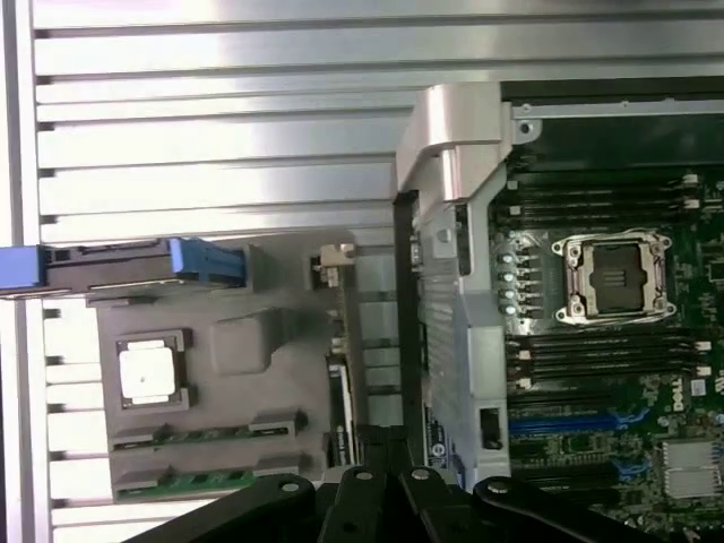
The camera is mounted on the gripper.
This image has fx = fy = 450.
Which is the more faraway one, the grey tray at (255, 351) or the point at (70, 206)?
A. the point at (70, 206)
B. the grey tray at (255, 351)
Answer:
A
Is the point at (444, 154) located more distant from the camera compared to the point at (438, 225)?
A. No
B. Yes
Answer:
A
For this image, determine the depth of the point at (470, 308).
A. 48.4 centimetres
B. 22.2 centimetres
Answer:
B
